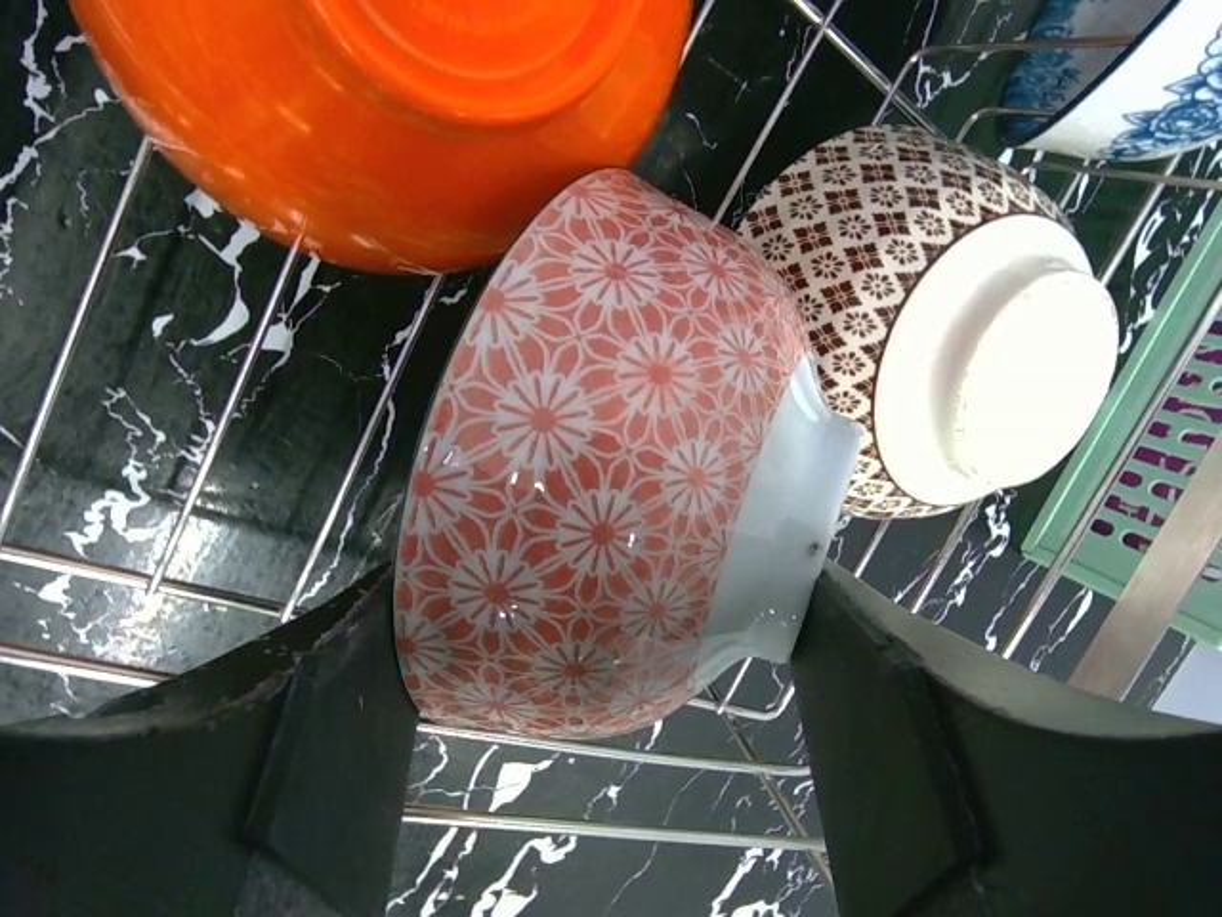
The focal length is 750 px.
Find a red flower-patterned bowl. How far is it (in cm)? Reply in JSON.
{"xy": [634, 463], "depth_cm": 10.4}
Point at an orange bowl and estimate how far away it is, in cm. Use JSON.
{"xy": [401, 134], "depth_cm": 10.9}
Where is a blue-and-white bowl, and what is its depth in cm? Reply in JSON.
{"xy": [1142, 100], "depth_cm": 15.9}
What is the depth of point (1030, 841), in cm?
6.2
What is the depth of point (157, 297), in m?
0.171
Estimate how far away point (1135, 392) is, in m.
0.337
